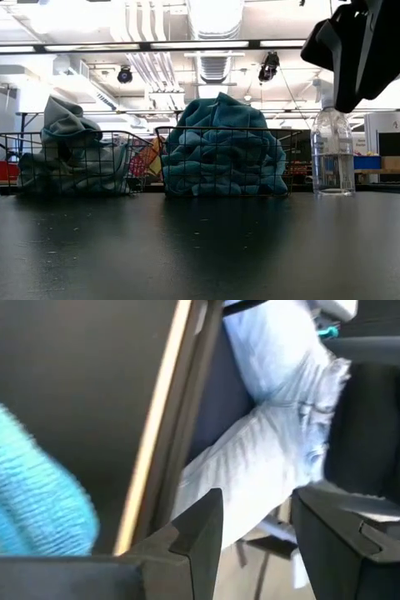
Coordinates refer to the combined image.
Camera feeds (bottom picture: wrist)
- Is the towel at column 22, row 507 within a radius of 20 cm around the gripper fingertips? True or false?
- true
